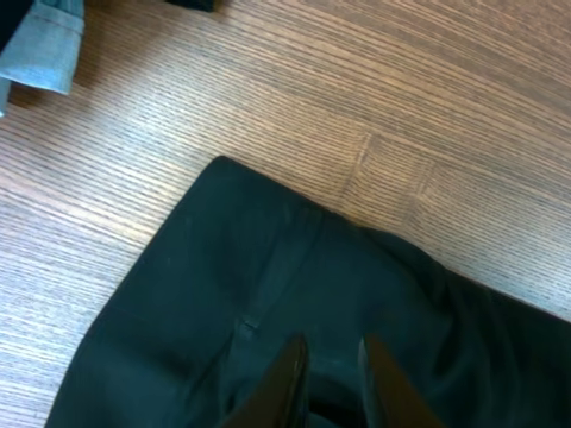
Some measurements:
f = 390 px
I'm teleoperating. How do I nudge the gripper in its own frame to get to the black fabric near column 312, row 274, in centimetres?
Left 1.2cm, down 4.2cm, forward 9.4cm
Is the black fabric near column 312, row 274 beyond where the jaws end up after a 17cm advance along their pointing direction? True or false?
False
